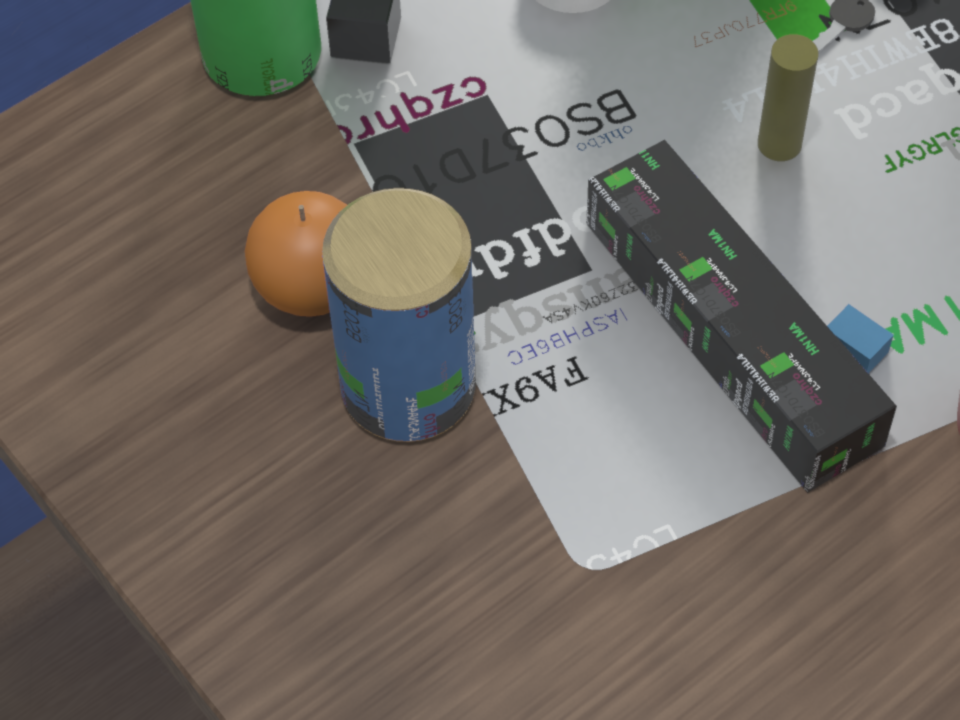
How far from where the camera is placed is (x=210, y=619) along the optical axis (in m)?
0.96

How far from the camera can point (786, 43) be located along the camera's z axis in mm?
1050

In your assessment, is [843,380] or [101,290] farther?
[101,290]

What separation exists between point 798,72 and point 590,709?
0.33 metres

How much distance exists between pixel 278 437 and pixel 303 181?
15.5cm

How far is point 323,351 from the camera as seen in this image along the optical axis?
1.04 metres

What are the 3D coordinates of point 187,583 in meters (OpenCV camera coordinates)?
(-0.136, 0.104, 0.975)

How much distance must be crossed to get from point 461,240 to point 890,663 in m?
0.27

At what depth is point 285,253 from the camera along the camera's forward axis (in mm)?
1011

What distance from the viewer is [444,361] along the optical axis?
96.1cm

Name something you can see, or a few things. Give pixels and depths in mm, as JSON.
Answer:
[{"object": "block", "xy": [363, 29], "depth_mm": 1121}, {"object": "key", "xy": [846, 19], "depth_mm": 1150}]

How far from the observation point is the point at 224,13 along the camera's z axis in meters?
1.07

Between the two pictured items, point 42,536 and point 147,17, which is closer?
point 147,17

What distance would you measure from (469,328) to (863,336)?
0.657 ft

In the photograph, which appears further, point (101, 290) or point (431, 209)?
point (101, 290)

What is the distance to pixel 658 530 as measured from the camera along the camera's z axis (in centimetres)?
98.6

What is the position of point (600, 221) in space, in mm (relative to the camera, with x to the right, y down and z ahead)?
(61, -70, 1062)

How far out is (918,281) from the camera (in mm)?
1060
